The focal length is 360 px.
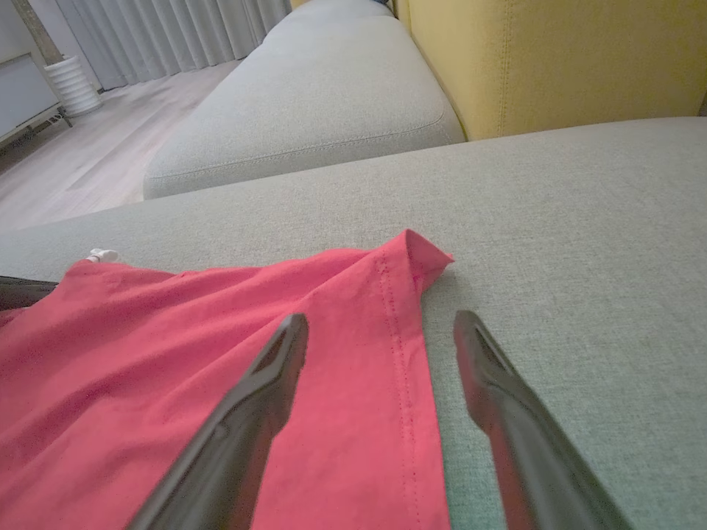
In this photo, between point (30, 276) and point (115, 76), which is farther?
point (115, 76)

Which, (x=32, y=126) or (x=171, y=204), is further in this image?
(x=32, y=126)

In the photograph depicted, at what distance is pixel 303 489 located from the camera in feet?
0.506

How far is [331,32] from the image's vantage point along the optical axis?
4.010 feet

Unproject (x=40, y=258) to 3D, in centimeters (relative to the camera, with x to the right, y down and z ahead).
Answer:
(-32.2, -0.7, 38.4)

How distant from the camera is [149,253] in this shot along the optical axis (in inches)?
13.01

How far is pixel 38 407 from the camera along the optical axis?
0.683 feet

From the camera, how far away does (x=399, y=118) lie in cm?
58.4

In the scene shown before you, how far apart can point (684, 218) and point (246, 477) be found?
305mm

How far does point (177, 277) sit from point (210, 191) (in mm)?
202

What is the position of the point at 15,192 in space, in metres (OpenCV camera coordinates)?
(-1.663, -0.356, 1.850)

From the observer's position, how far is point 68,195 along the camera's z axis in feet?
5.411

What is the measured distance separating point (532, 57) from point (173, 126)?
2140mm

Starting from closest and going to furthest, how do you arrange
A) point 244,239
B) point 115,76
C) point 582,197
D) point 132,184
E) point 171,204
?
point 582,197 < point 244,239 < point 171,204 < point 132,184 < point 115,76

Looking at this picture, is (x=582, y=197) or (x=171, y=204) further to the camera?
(x=171, y=204)

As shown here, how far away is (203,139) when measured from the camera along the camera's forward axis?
0.646 m

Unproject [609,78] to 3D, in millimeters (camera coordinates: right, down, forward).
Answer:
(319, -234, 444)

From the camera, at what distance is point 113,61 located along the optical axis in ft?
11.345

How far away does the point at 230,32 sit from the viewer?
3301mm

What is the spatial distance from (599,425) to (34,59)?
11.528 ft

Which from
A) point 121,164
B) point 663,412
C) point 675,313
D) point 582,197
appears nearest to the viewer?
point 663,412

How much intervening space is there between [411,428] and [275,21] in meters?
3.835

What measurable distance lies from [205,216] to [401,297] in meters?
0.255
